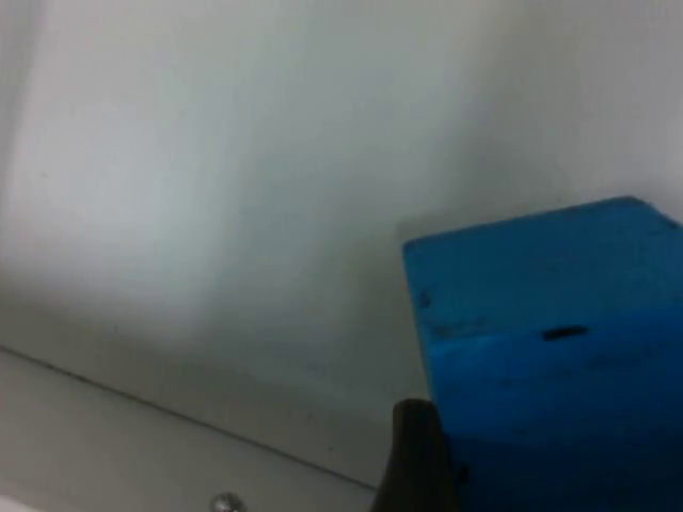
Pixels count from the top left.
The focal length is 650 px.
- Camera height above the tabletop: 0.16 metres
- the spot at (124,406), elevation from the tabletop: 0.00 metres
